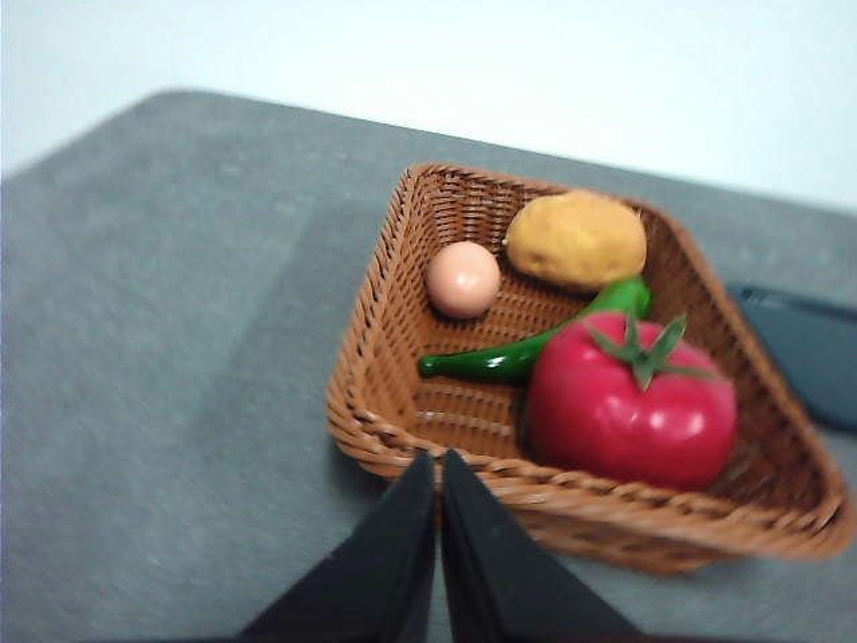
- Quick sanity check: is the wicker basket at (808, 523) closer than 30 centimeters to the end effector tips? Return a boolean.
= True
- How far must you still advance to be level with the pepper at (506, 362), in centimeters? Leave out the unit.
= 17.8
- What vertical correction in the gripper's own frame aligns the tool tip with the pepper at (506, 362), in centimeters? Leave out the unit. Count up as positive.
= -5.7
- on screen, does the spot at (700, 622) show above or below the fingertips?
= Below
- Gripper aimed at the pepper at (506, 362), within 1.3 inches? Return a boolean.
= False
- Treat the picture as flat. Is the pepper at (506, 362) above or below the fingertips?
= Above
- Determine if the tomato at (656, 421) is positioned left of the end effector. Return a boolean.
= False
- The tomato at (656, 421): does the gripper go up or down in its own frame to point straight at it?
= down
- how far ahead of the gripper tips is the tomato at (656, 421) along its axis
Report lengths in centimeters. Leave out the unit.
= 9.4
